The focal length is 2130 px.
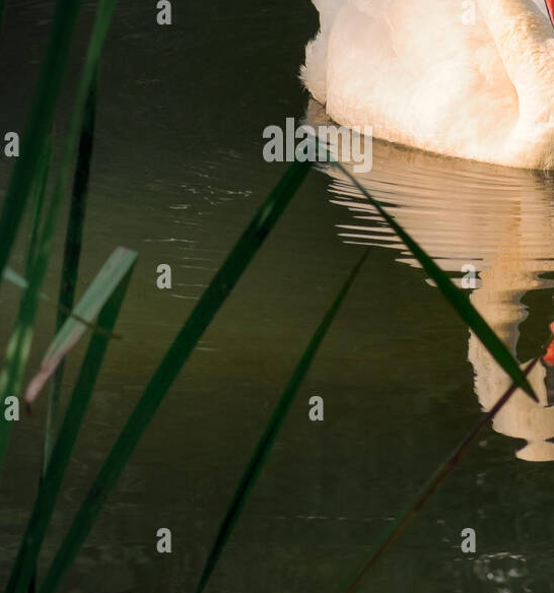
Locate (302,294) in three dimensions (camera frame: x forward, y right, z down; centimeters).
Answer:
(569, 7, 0)

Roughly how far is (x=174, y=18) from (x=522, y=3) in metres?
1.54

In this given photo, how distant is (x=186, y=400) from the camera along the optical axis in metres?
5.16

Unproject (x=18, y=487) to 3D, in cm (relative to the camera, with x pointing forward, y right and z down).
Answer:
(465, -56, 41)

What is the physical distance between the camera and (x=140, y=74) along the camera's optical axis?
7.31 meters

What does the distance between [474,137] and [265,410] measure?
1.88 m

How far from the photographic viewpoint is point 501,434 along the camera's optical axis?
16.3ft

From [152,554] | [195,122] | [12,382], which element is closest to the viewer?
[12,382]

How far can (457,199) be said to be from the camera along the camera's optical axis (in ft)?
21.1

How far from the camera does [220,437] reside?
4.96m

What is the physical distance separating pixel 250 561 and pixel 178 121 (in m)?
2.75

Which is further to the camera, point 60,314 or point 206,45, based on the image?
point 206,45

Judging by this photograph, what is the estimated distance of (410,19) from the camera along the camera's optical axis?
711 centimetres

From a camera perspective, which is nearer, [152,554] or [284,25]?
[152,554]

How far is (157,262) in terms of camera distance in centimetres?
587

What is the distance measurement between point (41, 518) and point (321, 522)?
2442 millimetres

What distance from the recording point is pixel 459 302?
1.98 meters

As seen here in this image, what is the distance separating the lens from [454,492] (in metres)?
4.68

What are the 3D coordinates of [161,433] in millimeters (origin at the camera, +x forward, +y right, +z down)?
(4984, -268, 317)

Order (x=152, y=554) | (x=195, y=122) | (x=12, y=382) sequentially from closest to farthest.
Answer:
(x=12, y=382), (x=152, y=554), (x=195, y=122)

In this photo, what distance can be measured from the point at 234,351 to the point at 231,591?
119cm

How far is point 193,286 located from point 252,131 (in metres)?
1.29

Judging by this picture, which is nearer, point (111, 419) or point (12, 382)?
point (12, 382)
